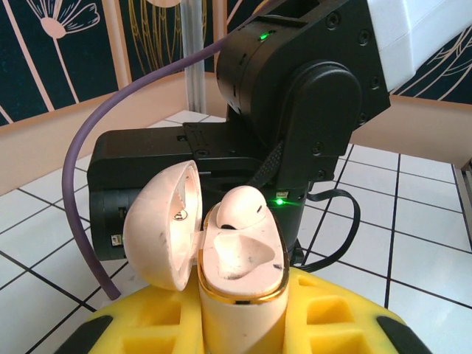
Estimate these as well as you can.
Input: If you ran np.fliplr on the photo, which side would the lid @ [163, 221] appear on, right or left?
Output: Right
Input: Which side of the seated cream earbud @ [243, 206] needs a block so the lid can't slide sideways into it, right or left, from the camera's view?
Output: Left
